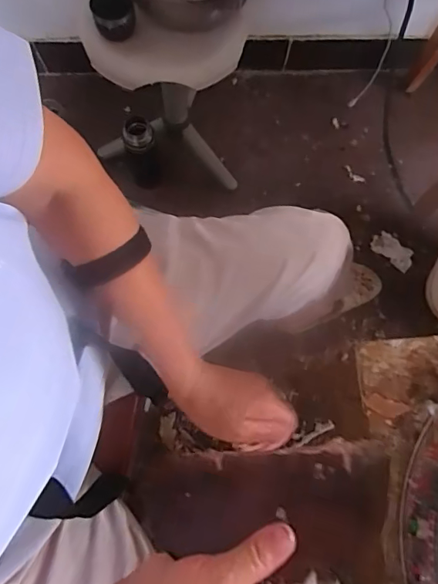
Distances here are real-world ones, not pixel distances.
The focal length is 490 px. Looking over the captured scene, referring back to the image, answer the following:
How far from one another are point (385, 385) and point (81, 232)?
1.247 ft

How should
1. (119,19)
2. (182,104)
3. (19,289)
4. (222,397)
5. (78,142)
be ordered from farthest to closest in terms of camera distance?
1. (182,104)
2. (119,19)
3. (222,397)
4. (78,142)
5. (19,289)

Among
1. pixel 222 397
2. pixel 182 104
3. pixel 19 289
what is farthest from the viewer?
pixel 182 104

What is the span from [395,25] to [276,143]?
1.190ft

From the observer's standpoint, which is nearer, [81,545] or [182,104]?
[81,545]

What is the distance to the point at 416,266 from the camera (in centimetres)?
107.6

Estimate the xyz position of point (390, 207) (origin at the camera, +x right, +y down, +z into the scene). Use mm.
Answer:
(389, -195, 1072)

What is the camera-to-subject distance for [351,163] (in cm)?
111.3

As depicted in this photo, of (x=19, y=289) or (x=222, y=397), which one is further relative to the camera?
(x=222, y=397)

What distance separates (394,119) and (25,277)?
1.181 meters

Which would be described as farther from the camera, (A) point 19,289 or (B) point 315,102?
(B) point 315,102

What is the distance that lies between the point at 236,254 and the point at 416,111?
90.2cm

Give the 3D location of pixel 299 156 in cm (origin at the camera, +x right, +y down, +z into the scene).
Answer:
(19.5, -32.8, 113.2)

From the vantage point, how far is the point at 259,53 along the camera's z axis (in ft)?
3.721

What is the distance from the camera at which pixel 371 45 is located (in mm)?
1083

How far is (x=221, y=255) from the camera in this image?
53.6cm

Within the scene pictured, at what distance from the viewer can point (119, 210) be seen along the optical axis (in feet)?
1.280

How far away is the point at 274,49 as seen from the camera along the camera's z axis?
3.695 feet

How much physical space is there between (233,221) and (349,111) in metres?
0.730

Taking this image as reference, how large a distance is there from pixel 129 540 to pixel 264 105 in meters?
0.950

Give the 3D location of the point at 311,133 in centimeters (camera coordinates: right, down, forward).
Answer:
(23.2, -39.8, 115.9)

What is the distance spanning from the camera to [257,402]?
44.9cm

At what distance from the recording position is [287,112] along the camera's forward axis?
1157 millimetres
